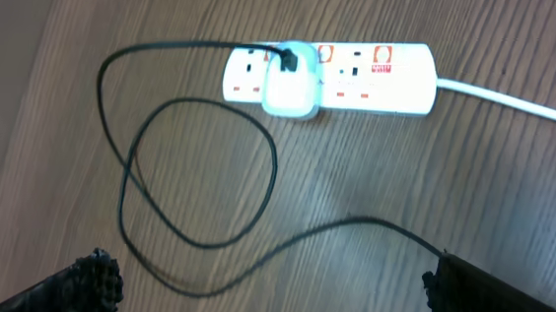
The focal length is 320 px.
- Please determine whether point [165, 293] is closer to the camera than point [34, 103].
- yes
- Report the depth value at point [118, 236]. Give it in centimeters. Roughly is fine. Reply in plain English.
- Maybe 41 cm.
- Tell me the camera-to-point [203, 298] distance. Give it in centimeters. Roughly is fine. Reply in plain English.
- Close to 37 cm.
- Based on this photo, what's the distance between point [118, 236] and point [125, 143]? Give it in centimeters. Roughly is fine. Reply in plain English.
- 12 cm
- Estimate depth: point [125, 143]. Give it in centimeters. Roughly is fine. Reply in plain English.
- 41 cm from the camera.
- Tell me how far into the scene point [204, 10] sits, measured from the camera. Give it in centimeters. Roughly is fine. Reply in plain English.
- Maybe 39 cm.
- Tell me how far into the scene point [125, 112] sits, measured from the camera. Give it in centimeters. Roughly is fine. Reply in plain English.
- Its depth is about 41 cm.
